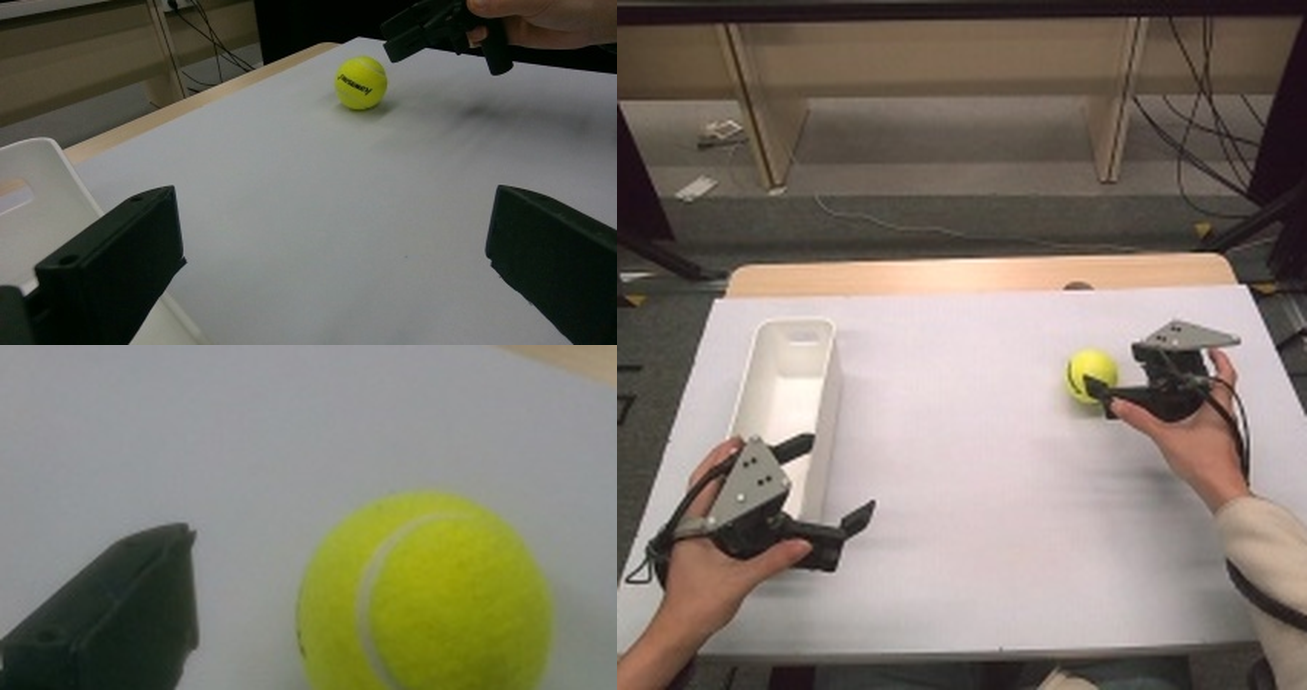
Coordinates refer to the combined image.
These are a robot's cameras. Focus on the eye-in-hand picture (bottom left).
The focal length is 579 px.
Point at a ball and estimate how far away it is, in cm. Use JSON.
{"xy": [426, 622], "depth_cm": 12.3}
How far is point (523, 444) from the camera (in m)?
0.254
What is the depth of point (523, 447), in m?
0.253
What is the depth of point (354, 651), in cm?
12.7
